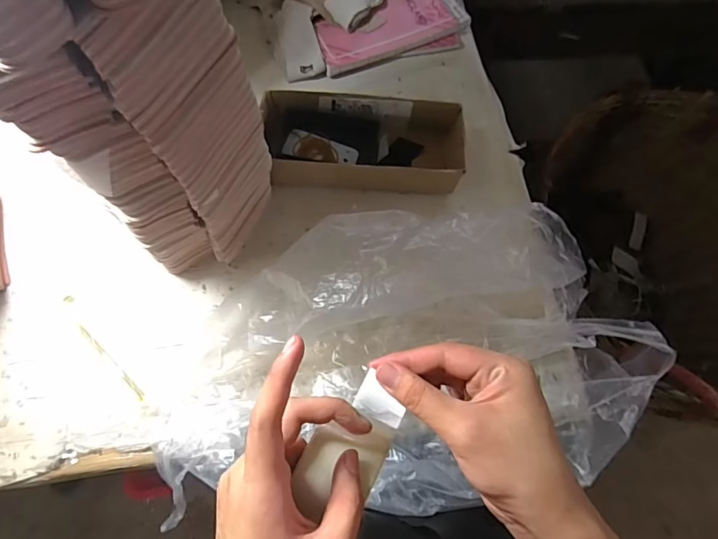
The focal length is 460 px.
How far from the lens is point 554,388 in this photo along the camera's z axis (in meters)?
0.573

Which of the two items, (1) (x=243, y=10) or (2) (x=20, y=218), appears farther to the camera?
(1) (x=243, y=10)

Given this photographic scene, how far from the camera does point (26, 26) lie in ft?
0.751

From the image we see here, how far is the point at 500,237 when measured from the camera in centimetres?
47.9

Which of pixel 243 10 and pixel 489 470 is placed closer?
pixel 489 470

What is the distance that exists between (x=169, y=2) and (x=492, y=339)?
1.533 ft

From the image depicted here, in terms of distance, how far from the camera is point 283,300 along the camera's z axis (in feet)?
1.673

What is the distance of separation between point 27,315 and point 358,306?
0.413 meters

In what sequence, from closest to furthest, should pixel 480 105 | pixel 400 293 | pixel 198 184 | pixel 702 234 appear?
pixel 198 184 < pixel 400 293 < pixel 480 105 < pixel 702 234

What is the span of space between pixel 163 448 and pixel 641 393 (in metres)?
0.551

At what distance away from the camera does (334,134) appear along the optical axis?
669mm

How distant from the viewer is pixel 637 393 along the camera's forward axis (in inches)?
22.60

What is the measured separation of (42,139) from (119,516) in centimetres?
124.4

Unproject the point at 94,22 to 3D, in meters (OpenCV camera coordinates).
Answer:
(-0.154, -0.143, 0.257)

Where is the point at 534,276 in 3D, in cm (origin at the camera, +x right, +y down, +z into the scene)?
(18.2, 0.7, 49.6)

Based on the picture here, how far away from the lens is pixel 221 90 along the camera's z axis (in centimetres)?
38.4

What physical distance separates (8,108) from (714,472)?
1.776 m

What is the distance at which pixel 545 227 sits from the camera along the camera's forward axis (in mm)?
474

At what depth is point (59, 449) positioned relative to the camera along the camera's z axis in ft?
1.628

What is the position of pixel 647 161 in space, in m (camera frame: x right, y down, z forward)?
(0.815, -0.306, 1.360)

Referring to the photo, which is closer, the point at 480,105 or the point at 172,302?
the point at 172,302

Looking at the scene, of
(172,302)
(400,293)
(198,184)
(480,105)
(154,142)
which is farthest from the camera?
(480,105)

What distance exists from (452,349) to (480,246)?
199mm
